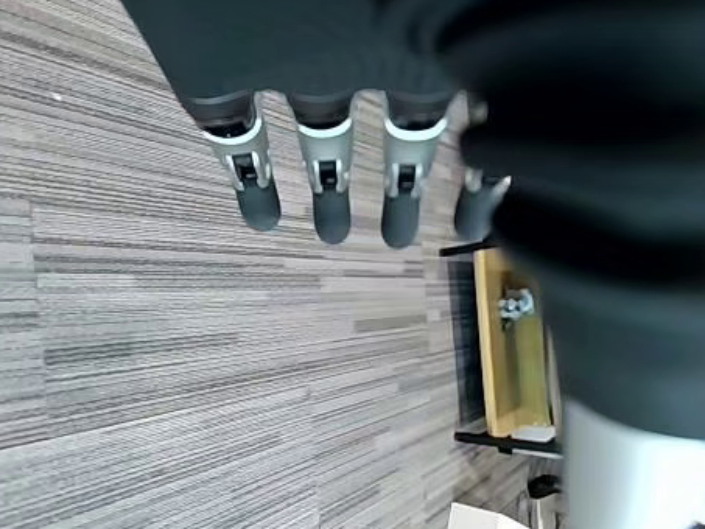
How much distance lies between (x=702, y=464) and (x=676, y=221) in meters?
0.042

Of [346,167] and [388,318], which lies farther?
[388,318]

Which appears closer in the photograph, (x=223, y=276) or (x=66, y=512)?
(x=66, y=512)

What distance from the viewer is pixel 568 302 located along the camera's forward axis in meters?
0.064

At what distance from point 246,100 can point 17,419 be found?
64.7 centimetres

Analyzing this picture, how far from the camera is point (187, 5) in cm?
7.9

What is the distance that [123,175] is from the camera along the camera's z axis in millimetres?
723

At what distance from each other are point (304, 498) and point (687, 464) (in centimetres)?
93.5

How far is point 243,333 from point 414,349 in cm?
51.4

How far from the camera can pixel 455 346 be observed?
1.367 m

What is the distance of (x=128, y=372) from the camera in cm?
69.5

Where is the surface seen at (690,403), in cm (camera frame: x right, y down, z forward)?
(4.6, 1.9, 6.0)

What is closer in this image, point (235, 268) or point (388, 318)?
point (235, 268)

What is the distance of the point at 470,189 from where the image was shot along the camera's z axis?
138 mm

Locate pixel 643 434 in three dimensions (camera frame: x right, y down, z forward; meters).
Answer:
(0.044, 0.026, 0.068)

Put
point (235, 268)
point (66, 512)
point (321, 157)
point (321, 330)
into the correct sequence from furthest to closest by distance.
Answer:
point (321, 330)
point (235, 268)
point (66, 512)
point (321, 157)

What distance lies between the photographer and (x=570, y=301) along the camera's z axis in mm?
64

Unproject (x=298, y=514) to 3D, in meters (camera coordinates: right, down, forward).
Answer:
(-0.102, 0.465, 0.881)

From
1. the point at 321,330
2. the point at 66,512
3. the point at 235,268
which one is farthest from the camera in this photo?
the point at 321,330

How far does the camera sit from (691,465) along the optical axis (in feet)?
0.218

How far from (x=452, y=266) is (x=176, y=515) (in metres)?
0.949

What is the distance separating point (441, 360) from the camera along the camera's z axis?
1308 millimetres

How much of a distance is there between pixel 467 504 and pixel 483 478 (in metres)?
0.119
